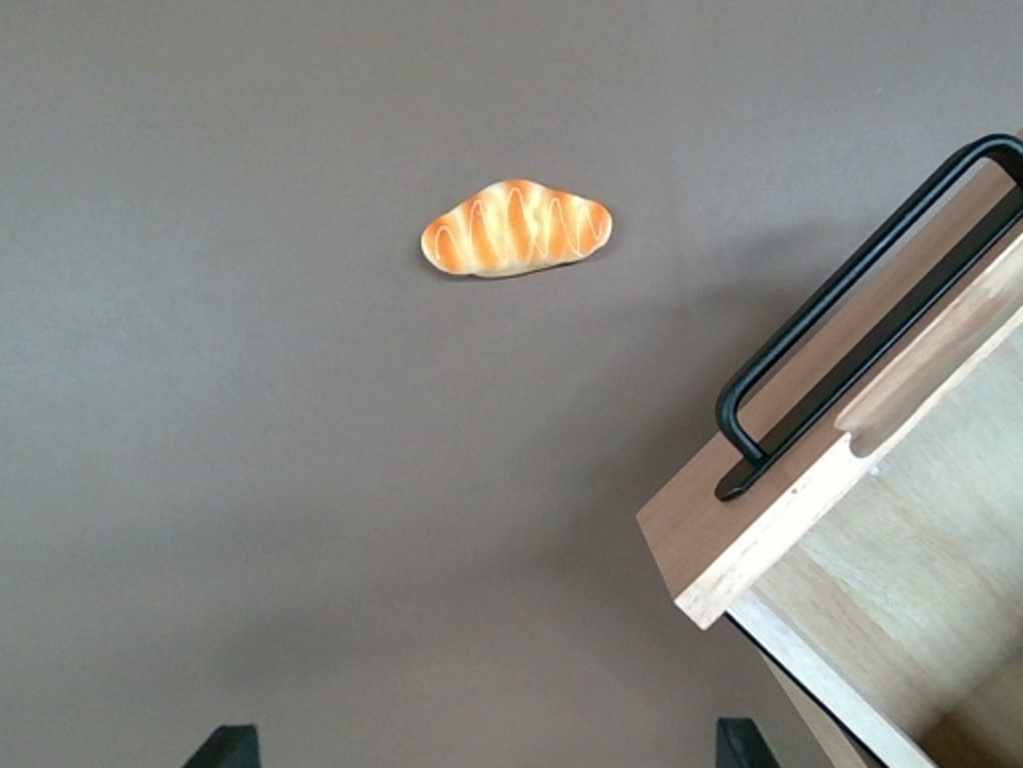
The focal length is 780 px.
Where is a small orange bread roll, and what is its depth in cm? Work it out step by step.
Location: (520, 227)
Endpoints: (422, 247), (603, 207)
Apparent span = sqrt((603 - 422)^2 + (247 - 207)^2) = 185 px
True span: about 13.3 cm
Depth = focal length * true span / apparent span = 780 * 13.3 / 185 = 56.1 cm
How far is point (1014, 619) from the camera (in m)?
0.391
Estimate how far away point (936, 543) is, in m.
0.387
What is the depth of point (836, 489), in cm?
28.0
